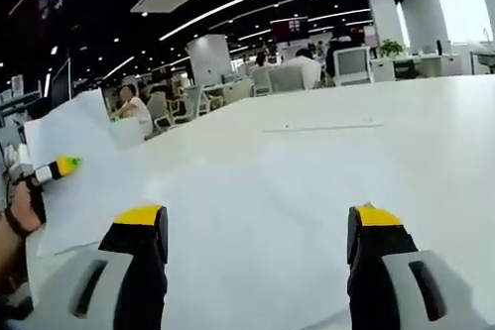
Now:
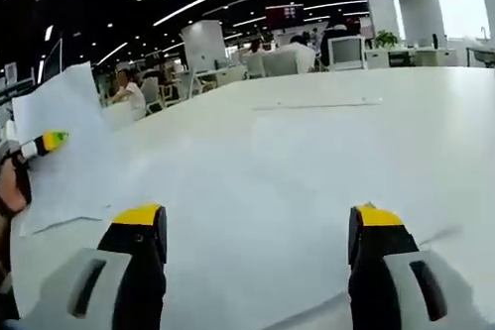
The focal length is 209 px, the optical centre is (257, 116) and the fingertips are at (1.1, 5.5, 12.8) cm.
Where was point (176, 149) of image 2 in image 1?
[185, 170]
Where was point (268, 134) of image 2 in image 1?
[275, 154]
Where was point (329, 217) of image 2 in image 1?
[333, 239]
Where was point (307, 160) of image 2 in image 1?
[313, 184]
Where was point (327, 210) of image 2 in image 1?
[332, 232]
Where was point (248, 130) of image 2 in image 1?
[256, 150]
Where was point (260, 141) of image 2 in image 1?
[267, 161]
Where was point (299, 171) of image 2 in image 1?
[305, 196]
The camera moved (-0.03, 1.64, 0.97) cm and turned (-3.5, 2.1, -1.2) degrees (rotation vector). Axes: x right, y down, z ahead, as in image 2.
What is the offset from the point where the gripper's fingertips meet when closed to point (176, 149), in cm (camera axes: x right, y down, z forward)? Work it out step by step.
Match in image 1: (185, 170)
Lens distortion: small
Corrected for the turn = (185, 170) rotated by (3.5, -2.1, 1.2) degrees = (176, 156)
Parallax in y = 156 - 149 = 7 px, too small to triangulate
Depth ≈ 34.3 cm
Right of the camera ≈ -14.2 cm
Down from the camera ≈ 5.8 cm
From the fingertips = (right, down, depth) - fingertips = (-14.2, 5.8, 34.3) - (1.1, 5.5, 12.8) = (-15.3, 0.3, 21.5) cm
Would closing now pinch that exact spot? no
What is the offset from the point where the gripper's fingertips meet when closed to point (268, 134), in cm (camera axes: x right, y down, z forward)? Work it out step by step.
Match in image 1: (275, 154)
Lens distortion: small
Corrected for the turn = (275, 154) rotated by (3.5, -2.1, 1.2) degrees = (267, 141)
Parallax in y = 141 - 134 = 7 px, too small to triangulate
Depth ≈ 33.6 cm
Right of the camera = (x - centre x) · depth / focal length = (268 - 257) · 33.6 / 209 = 1.8 cm
Down from the camera = (y - centre y) · depth / focal length = (134 - 116) · 33.6 / 209 = 2.9 cm
From the fingertips = (right, down, depth) - fingertips = (1.8, 2.9, 33.6) - (1.1, 5.5, 12.8) = (0.7, -2.6, 20.8) cm
Would closing now pinch that exact spot? no
